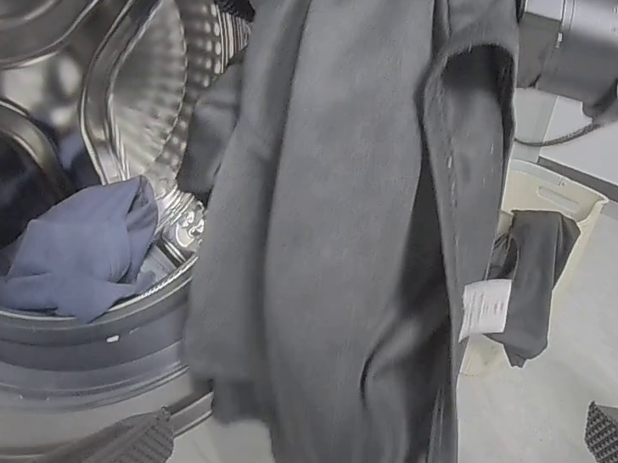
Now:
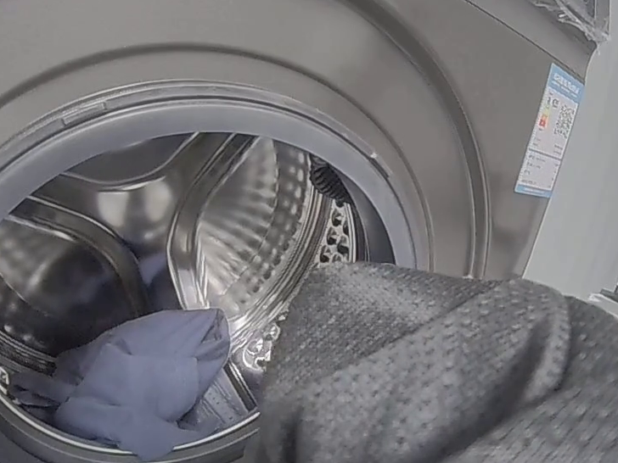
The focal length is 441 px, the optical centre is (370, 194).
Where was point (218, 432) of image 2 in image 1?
[156, 286]
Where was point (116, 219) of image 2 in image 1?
[27, 101]
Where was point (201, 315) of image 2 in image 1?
[125, 184]
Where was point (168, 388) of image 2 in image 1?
[100, 251]
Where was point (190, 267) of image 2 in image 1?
[108, 148]
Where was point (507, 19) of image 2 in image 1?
out of view
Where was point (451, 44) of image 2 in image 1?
out of view
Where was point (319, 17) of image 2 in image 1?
out of view
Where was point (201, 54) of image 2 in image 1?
out of view
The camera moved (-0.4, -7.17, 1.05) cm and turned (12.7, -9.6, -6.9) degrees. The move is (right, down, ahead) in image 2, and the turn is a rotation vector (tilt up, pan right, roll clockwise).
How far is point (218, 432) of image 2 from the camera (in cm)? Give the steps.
In image 1: (156, 286)
Lens distortion: too large to triangulate
Depth by eye ≈ 35.5 cm
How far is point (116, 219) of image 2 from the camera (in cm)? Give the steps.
In image 1: (27, 101)
Lens distortion: too large to triangulate
Depth by eye ≈ 44.8 cm
